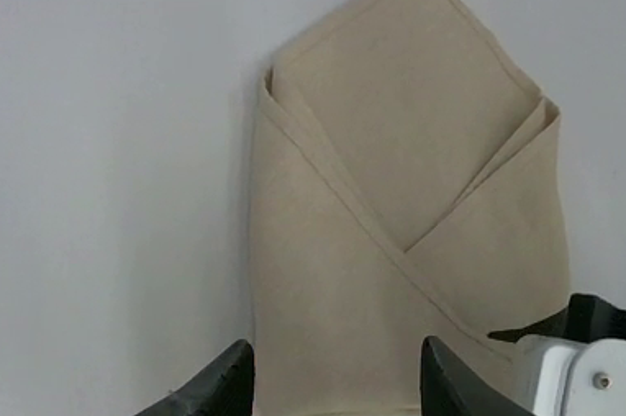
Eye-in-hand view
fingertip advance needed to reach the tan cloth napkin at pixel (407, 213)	0.228 meters
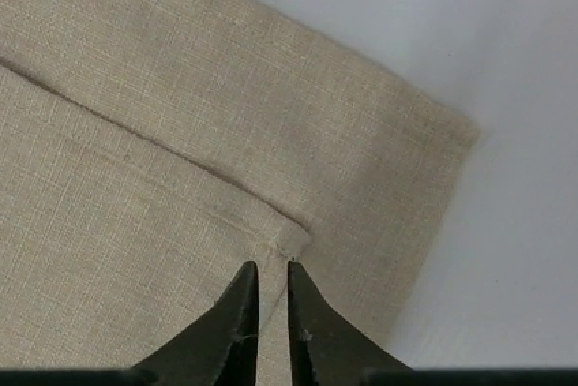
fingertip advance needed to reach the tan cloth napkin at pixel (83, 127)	0.044 meters
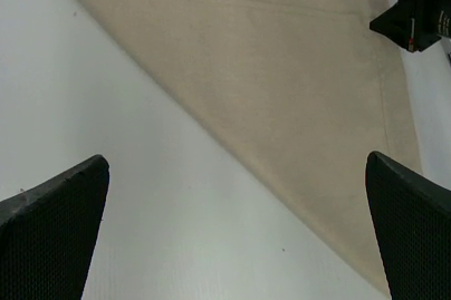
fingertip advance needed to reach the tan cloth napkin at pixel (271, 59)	0.324 meters
